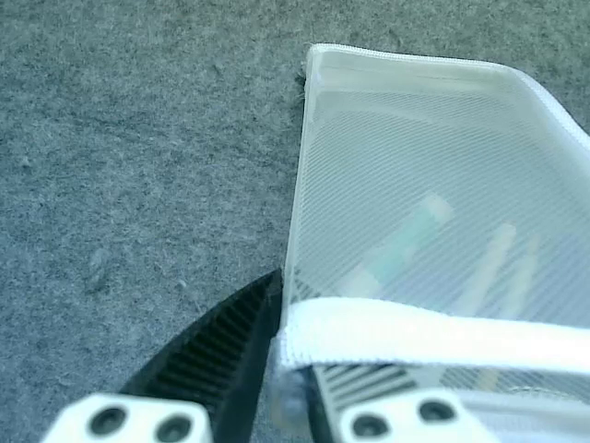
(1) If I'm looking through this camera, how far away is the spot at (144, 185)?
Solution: 0.251 m
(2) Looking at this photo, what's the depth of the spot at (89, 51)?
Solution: 0.256 m
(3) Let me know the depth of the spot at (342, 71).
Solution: 0.255 m
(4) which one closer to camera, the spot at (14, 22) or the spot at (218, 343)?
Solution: the spot at (218, 343)
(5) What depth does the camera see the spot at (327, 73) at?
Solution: 0.256 m
